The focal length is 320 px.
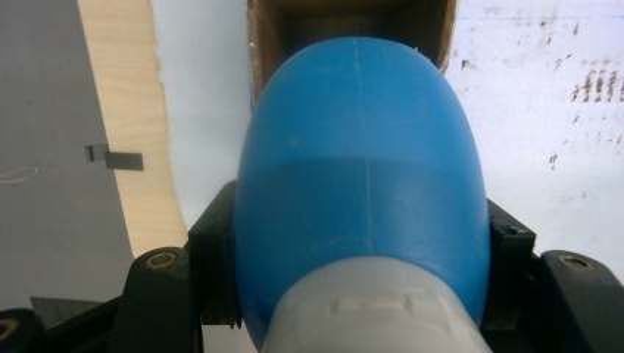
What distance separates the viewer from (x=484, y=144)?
0.337 metres

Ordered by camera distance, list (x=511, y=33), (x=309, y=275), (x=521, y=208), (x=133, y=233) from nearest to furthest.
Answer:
1. (x=309, y=275)
2. (x=511, y=33)
3. (x=521, y=208)
4. (x=133, y=233)

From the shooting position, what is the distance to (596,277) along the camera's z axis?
6.3 centimetres

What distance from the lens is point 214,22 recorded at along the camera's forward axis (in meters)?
0.313

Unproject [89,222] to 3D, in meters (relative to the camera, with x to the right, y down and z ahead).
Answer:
(-0.783, 0.161, 1.111)

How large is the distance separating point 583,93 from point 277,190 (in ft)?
1.252

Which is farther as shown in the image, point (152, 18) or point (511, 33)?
point (152, 18)

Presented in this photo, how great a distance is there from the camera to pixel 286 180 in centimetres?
7.0

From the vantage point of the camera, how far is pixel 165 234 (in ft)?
1.341

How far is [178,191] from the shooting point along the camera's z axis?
1.232ft

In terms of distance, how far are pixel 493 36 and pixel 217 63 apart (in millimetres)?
272

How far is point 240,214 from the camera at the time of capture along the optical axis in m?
0.075

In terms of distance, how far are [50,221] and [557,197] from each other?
142.7cm

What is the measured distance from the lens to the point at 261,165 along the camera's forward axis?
74mm

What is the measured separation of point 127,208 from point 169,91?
0.166 m

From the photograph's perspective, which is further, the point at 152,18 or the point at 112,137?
the point at 112,137

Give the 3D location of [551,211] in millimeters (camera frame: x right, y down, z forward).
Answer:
(270, 39, 359)
